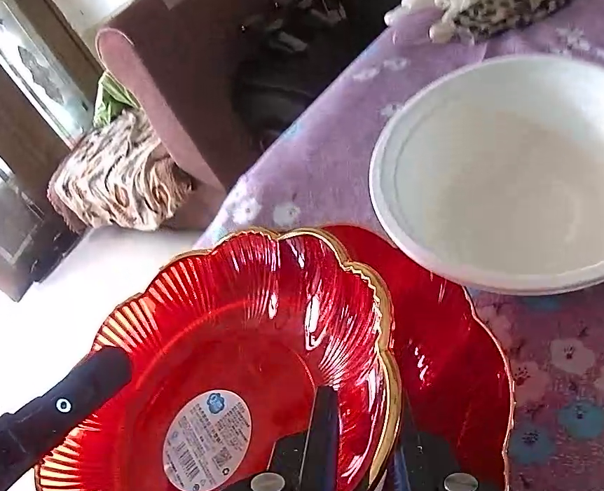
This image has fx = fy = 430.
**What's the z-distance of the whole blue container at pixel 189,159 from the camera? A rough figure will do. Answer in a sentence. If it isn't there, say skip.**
skip

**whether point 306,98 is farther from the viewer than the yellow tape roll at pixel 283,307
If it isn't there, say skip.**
skip

